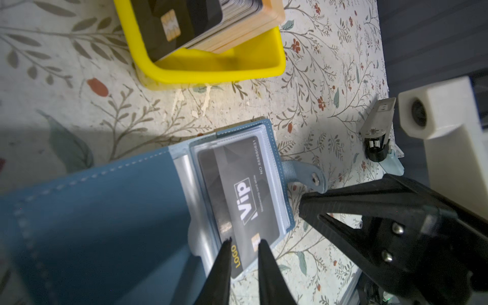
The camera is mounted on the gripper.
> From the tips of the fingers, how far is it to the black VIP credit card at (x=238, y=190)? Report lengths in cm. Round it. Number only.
3
